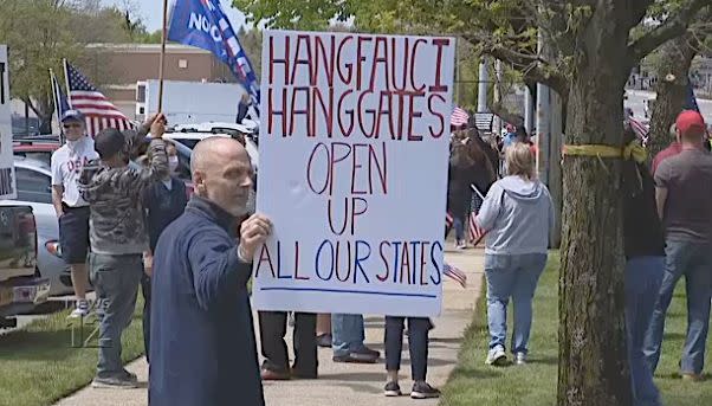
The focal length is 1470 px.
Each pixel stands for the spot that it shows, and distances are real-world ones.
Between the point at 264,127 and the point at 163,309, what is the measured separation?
3.04 ft

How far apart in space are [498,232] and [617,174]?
300 cm

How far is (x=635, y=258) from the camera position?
332 inches

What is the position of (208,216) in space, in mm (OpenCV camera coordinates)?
(-496, 44, 4949)

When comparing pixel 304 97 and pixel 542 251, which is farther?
pixel 542 251

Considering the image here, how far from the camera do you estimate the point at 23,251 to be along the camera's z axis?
11484 millimetres

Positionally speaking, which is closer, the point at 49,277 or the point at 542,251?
the point at 542,251

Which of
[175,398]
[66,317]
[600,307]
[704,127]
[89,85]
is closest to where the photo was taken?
[175,398]

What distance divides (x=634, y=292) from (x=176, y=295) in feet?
14.0

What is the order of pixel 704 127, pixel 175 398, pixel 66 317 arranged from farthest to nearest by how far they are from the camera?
pixel 66 317
pixel 704 127
pixel 175 398

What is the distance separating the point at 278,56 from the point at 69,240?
6672 millimetres

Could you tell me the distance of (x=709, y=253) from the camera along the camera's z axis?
9.70 meters

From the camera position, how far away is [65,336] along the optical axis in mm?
12047

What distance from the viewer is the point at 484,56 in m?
11.6

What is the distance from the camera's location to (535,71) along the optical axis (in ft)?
31.8

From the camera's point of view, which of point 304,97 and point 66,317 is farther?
point 66,317

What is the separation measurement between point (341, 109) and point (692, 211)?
4.53 meters

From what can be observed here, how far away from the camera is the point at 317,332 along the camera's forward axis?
11664 mm

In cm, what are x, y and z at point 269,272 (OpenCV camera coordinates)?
(-31, 25, 522)

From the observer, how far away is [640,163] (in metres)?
8.28

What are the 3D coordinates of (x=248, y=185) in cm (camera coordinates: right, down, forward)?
(-36, -6, 499)

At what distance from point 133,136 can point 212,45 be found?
4.05 m

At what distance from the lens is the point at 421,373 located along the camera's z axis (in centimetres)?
947
